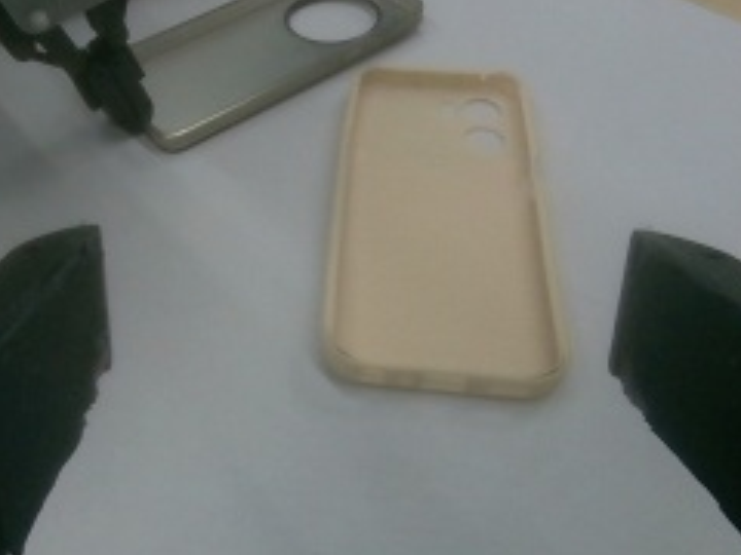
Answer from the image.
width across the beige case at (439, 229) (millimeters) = 83
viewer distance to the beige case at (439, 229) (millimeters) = 265
